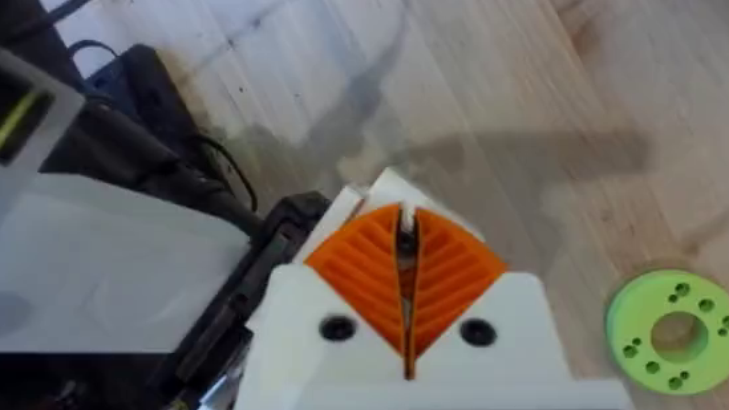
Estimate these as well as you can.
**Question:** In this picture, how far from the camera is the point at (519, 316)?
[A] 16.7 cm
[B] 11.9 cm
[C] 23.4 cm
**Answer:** B

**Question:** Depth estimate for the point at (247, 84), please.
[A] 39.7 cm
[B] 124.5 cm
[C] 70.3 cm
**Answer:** A

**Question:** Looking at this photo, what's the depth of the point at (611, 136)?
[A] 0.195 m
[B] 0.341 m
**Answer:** B

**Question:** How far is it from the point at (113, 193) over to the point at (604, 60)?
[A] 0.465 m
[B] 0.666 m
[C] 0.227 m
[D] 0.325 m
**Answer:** D

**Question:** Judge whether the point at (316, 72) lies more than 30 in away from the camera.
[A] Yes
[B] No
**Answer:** B

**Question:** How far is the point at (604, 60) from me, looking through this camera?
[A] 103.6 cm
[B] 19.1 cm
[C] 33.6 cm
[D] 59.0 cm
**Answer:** C

